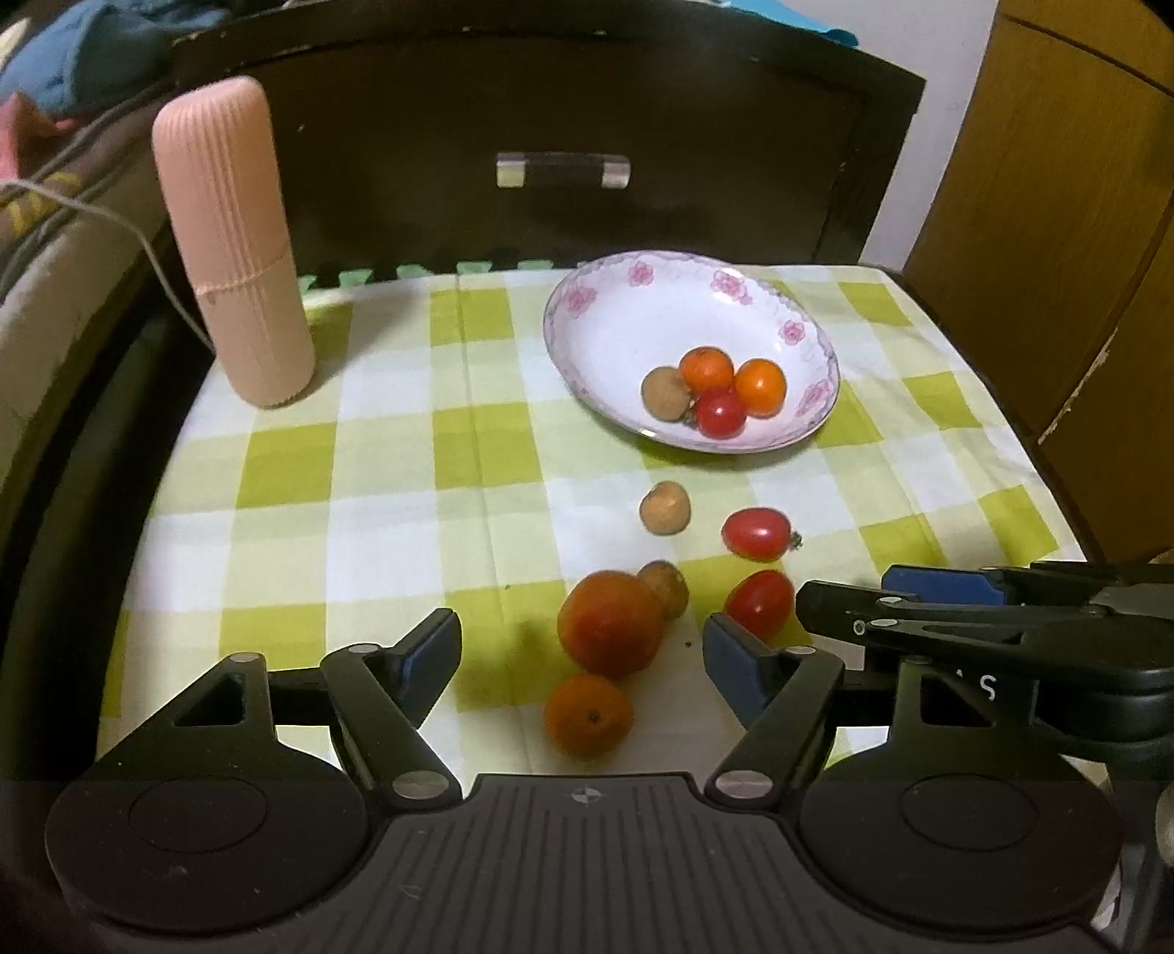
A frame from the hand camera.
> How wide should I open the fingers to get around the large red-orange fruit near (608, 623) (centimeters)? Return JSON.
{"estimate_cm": 4.1}
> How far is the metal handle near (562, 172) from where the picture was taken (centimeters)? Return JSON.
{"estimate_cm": 32.1}
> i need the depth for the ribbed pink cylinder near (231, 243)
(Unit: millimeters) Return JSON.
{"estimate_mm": 195}
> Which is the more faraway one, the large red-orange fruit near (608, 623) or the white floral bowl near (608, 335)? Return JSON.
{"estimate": "white floral bowl"}
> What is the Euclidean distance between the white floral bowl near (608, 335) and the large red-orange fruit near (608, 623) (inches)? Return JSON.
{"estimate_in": 8.0}
